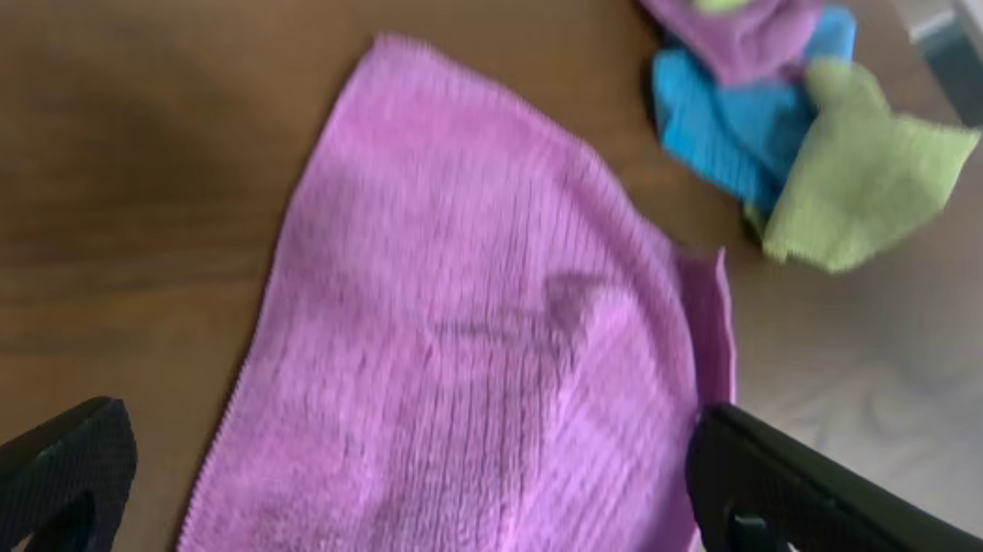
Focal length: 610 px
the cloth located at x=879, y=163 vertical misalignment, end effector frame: down: 6.9 cm
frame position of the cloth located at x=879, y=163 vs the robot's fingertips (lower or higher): higher
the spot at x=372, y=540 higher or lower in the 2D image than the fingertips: lower
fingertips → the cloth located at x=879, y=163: 43.8 cm
